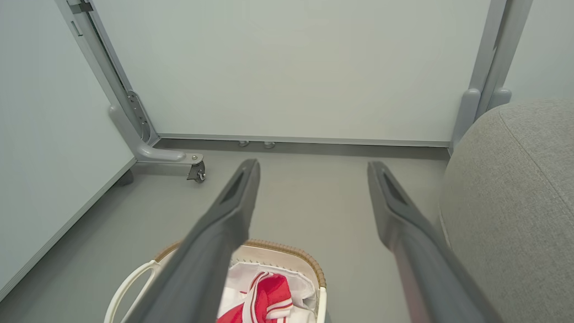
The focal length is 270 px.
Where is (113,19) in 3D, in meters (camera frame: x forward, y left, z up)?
(0.714, 0.464, 0.379)

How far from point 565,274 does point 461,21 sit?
52.9 centimetres

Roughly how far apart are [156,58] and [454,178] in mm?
791

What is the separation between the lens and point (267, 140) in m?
0.859

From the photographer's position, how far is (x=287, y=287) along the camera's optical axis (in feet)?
1.379

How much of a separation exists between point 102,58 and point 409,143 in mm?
895

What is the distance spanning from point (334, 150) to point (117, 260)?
648mm

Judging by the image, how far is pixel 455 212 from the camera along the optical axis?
424mm

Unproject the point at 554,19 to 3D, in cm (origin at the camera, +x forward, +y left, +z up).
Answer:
(48.9, -55.4, 29.4)

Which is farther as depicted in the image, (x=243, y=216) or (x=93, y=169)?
(x=93, y=169)

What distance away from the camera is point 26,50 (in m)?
0.544

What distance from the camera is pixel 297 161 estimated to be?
854 millimetres

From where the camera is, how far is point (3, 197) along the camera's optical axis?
0.534 metres

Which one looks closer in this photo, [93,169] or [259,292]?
[259,292]

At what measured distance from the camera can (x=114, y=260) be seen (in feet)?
2.192

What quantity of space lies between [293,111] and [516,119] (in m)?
0.523

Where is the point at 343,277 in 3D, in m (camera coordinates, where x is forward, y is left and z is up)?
(0.552, -0.114, -0.234)

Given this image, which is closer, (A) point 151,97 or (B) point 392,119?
(B) point 392,119

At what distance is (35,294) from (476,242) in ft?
2.894

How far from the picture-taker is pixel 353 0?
1.836 feet

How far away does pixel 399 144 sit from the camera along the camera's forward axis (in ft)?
2.485

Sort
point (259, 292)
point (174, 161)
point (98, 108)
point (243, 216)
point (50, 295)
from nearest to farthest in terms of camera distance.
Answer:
point (243, 216)
point (259, 292)
point (50, 295)
point (98, 108)
point (174, 161)

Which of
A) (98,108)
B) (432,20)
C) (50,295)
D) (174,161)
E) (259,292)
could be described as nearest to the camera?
(259,292)
